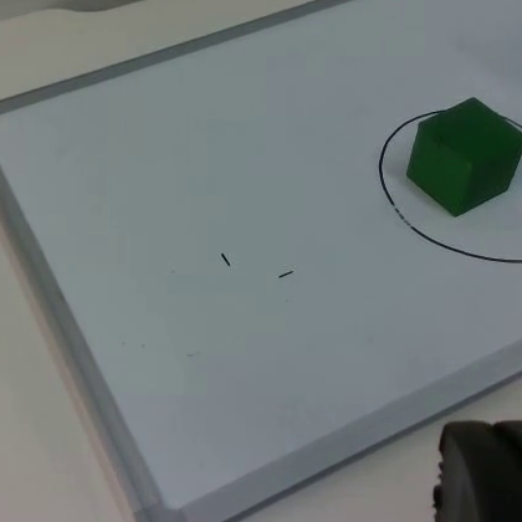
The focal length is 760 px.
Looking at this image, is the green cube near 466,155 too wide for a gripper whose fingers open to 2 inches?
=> yes
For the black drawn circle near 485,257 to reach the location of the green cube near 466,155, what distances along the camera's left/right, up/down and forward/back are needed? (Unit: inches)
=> 0.7 left, 2.5 up and 0.5 back
